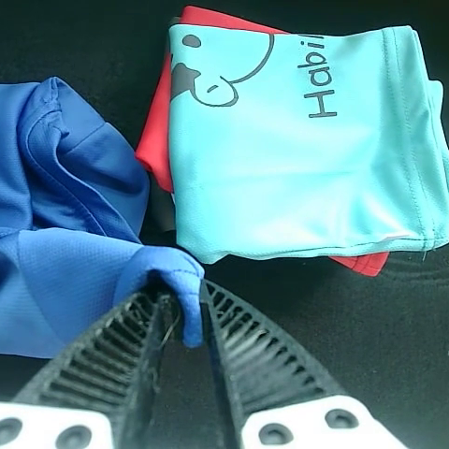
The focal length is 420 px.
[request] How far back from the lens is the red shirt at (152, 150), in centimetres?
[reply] 24.2
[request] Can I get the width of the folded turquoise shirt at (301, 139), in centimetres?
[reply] 16.5
